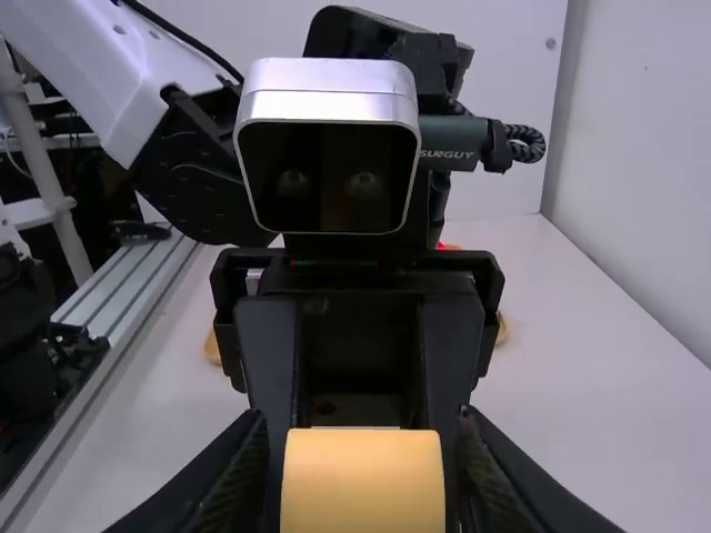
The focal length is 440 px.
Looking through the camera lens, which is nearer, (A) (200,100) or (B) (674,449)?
(A) (200,100)

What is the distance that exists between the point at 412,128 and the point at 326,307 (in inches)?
2.49

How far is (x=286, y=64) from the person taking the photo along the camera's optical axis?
0.100 metres

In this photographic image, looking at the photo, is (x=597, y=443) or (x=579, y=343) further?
(x=579, y=343)

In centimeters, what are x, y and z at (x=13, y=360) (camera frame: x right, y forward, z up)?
(-29.7, 37.4, -7.7)

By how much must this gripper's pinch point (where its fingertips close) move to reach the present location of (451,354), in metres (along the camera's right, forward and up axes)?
(0.026, 0.027, 0.012)

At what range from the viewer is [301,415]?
0.378 feet

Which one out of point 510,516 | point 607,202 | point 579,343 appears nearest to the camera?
point 510,516

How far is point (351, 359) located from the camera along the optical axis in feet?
0.488

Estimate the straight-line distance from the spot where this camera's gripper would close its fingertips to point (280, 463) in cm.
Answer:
2.2

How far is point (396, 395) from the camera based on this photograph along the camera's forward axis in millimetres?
156

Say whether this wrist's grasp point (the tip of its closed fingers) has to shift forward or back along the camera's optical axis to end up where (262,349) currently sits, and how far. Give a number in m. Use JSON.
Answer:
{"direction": "forward", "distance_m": 0.025}

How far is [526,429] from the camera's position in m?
0.413

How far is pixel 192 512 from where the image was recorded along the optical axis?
0.056 m

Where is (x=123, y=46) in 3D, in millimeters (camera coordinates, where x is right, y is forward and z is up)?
(-105, 194, 102)

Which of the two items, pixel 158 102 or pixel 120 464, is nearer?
pixel 158 102

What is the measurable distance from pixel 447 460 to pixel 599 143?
2.404 ft

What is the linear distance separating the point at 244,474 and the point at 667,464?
433 millimetres

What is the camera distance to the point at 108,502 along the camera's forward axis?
372 millimetres

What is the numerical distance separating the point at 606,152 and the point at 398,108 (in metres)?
0.707

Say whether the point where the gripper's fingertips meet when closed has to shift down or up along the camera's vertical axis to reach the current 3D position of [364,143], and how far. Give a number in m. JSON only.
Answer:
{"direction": "up", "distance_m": 0.064}

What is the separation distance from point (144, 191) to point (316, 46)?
0.108 m

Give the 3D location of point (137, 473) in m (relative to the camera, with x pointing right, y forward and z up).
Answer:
(-0.201, 0.396, -0.185)

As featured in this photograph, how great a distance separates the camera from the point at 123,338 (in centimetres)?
53.5

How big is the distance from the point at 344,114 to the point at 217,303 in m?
0.086

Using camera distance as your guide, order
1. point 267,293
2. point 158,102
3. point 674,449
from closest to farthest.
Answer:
point 267,293
point 158,102
point 674,449

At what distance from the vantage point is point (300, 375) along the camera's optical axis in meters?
0.117
